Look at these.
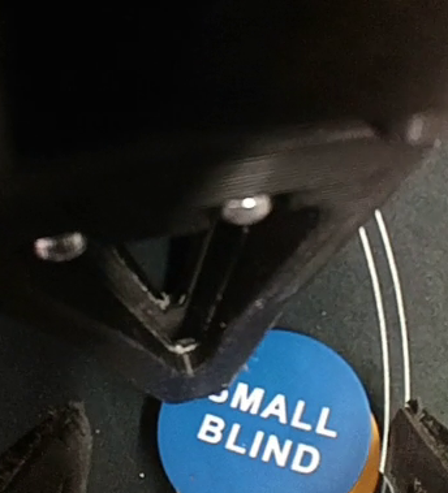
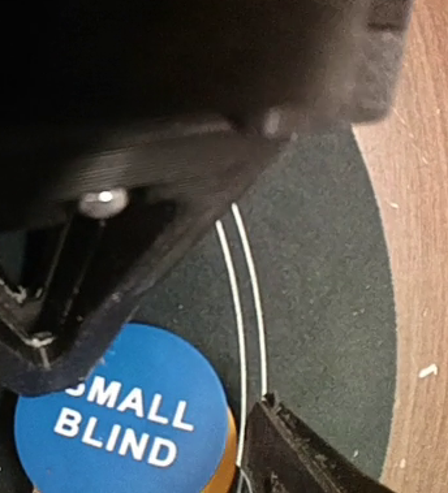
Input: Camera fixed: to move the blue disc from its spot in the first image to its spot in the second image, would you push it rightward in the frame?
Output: no
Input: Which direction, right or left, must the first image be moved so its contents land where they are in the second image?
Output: left
